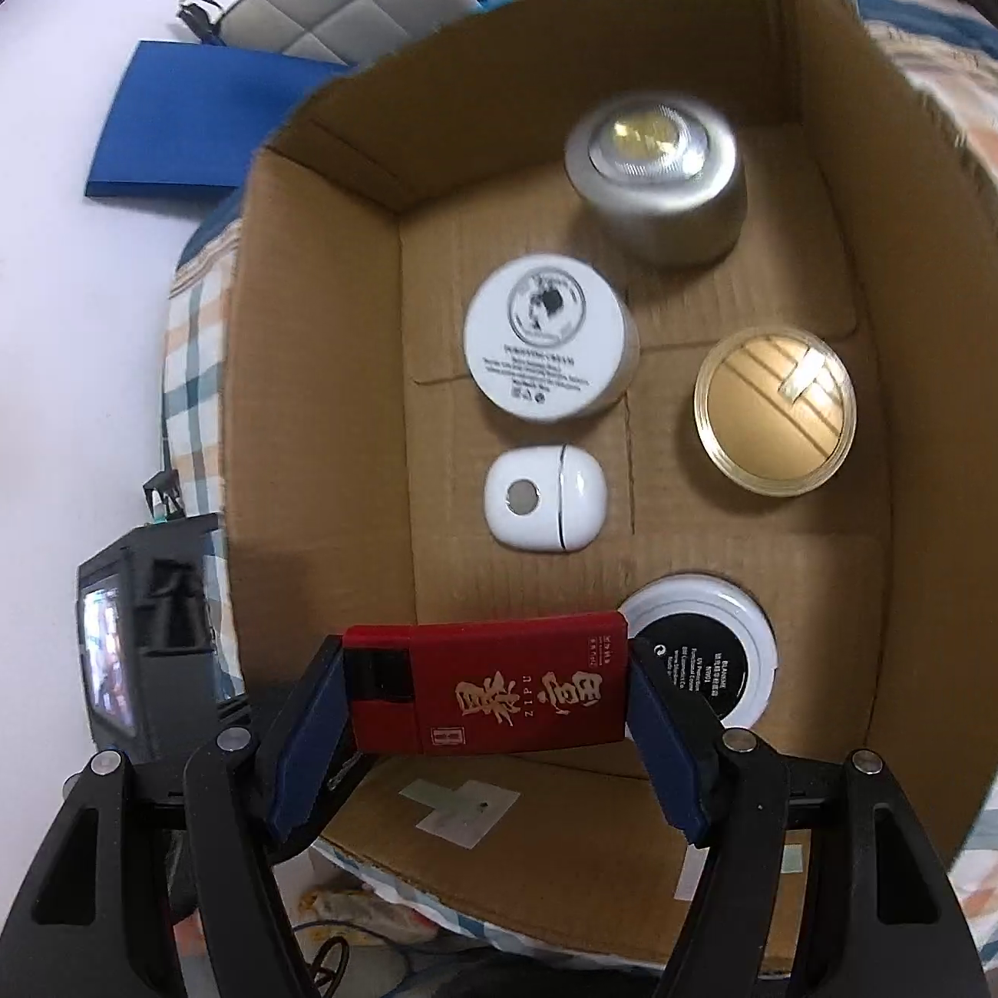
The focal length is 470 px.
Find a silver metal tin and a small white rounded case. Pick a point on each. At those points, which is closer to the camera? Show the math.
Silver metal tin: pixel (658, 185), depth ≈ 12.6 cm
Small white rounded case: pixel (544, 500), depth ≈ 19.9 cm
Comparison: 12.6 < 19.9
Closer: silver metal tin
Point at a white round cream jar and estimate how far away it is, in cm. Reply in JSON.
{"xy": [546, 346], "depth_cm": 17.4}
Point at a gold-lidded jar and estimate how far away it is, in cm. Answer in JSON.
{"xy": [774, 411], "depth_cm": 14.3}
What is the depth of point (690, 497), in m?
0.189
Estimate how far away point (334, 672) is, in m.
0.101
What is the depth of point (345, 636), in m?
0.109
